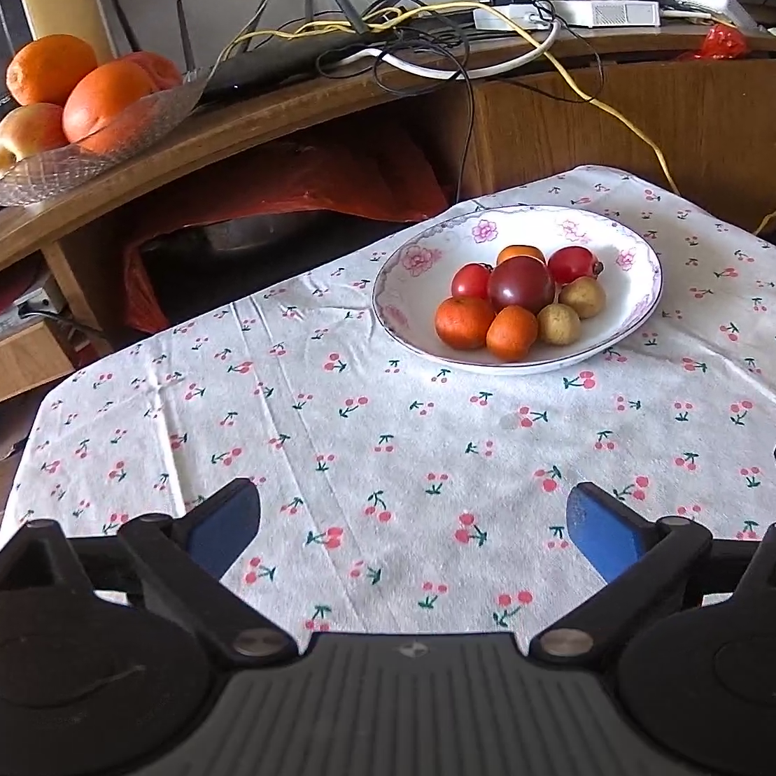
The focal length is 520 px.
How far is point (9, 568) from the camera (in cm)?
6.4
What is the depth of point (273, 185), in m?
0.461
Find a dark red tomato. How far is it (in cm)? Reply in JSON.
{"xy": [523, 283], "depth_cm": 28.5}
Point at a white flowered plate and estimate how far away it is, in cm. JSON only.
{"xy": [414, 280], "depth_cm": 35.0}
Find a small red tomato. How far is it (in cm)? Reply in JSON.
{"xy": [469, 283], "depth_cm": 31.6}
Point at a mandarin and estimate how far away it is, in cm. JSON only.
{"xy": [45, 71], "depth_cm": 30.3}
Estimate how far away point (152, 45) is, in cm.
56.3
